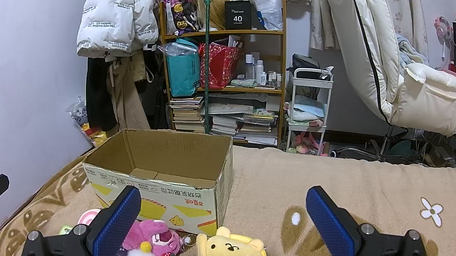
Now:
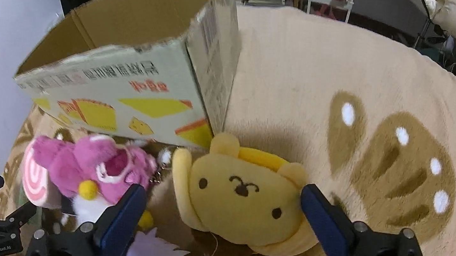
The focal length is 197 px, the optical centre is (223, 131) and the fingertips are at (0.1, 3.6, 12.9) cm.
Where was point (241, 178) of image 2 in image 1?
[231, 244]
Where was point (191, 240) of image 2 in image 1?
out of view
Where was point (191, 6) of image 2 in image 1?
[210, 160]
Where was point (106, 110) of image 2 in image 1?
[160, 208]
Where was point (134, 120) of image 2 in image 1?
[175, 216]
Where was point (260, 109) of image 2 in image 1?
[242, 218]
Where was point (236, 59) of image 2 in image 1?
[230, 190]
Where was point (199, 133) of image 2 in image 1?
[210, 227]
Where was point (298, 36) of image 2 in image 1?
[270, 172]
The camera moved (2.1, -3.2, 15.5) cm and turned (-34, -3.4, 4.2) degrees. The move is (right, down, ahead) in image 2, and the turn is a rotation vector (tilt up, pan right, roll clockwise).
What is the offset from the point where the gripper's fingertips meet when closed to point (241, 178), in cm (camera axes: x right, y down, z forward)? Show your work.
Same point in image 1: (231, 244)
Lens distortion: too large to triangulate
Depth by eye ≈ 11.3 cm
Right of the camera = (x − centre x) × depth ÷ focal length = (241 − 223) × 11.3 ÷ 197 = 1.0 cm
Down from the camera = (y − centre y) × depth ÷ focal length = (178 − 131) × 11.3 ÷ 197 = 2.7 cm
From the fingertips = (right, down, depth) − fingertips = (1.0, 2.7, 11.3) − (0.1, 3.6, 12.9) = (0.9, -0.9, -1.6) cm
Would closing now pinch that exact spot? maybe
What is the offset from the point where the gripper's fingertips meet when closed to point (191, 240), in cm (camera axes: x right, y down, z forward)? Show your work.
Same point in image 1: out of view, so can't triangulate
Depth by eye ≈ 14.3 cm
Right of the camera ≈ -2.7 cm
Down from the camera ≈ 9.1 cm
From the fingertips = (right, down, depth) − fingertips = (-2.7, 9.1, 14.3) − (0.1, 3.6, 12.9) = (-2.8, 5.5, 1.4) cm
Would closing now pinch that exact spot? no
